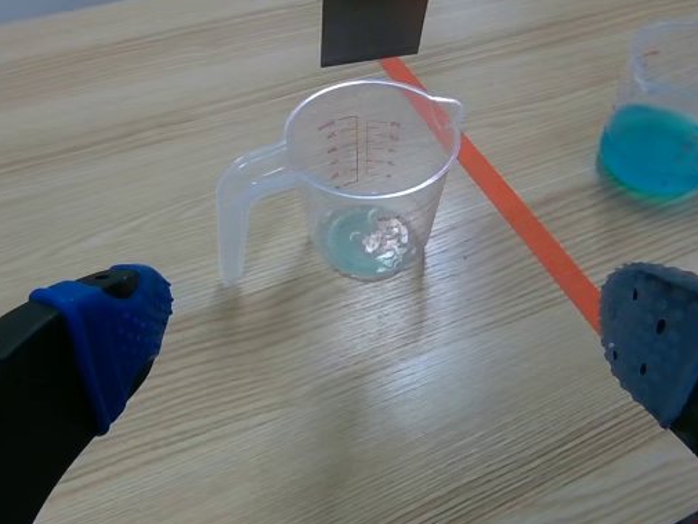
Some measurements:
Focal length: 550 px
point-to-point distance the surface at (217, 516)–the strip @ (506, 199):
273 millimeters.
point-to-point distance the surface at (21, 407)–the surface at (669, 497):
299 millimeters.
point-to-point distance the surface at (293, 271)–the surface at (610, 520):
221 millimeters.
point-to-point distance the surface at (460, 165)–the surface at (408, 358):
167 millimeters.
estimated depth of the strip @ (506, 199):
386 millimeters.
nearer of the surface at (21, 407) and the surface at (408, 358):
The surface at (21, 407).
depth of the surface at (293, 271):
352 millimeters.
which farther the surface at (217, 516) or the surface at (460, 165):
The surface at (460, 165).
